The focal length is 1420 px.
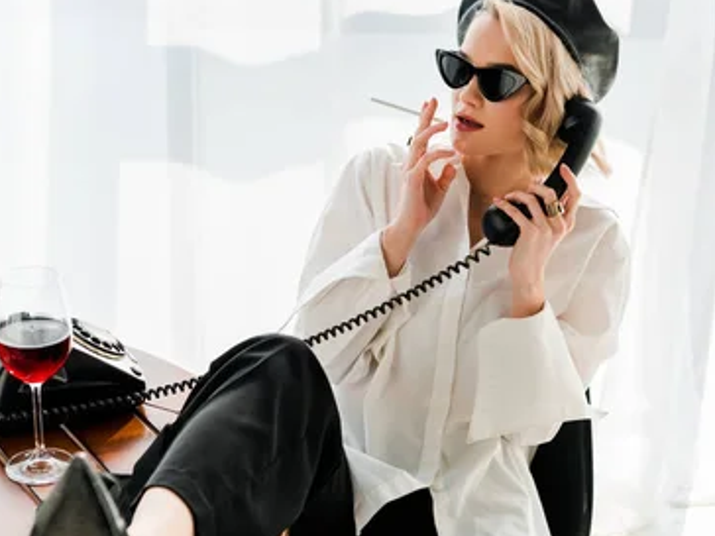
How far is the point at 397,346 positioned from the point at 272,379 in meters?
0.36

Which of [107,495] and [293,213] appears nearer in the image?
[107,495]

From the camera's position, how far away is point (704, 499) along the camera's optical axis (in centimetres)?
307

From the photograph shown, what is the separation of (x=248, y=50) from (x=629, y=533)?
124 centimetres

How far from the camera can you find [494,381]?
5.91ft

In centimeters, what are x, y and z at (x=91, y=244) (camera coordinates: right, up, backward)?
(-57, 5, -306)

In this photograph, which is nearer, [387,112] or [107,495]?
[107,495]

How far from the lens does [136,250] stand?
305cm

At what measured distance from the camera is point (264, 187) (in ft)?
9.72

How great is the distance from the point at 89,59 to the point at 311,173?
508mm

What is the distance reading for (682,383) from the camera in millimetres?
2863

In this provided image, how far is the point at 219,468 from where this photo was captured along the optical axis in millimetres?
1416

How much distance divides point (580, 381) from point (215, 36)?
132 centimetres

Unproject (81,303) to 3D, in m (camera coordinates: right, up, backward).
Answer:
(-0.60, -0.08, -3.11)

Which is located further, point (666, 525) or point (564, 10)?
point (666, 525)

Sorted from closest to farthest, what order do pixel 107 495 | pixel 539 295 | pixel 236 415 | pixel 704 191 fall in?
1. pixel 107 495
2. pixel 236 415
3. pixel 539 295
4. pixel 704 191

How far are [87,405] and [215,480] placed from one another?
0.25m

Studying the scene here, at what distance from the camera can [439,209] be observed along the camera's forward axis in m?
1.94

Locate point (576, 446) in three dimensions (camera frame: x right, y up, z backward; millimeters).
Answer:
(292, -238, -1890)

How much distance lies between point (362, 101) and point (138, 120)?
1.55ft

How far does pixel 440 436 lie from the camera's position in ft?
6.13

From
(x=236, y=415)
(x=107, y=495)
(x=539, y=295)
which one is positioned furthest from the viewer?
(x=539, y=295)

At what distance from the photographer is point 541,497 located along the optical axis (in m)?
1.90
